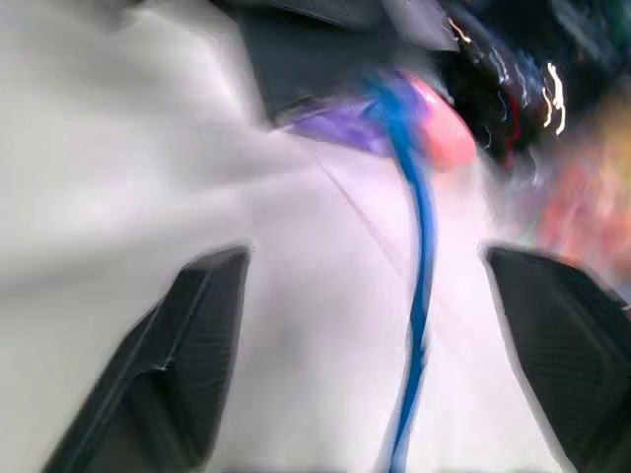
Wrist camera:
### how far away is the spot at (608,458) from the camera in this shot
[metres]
~0.063 metres

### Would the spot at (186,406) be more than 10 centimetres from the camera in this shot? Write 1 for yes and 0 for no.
0

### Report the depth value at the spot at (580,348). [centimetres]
~6.5 centimetres

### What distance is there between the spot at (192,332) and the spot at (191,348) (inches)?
~0.1 inches

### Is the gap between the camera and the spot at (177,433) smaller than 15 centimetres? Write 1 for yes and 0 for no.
1

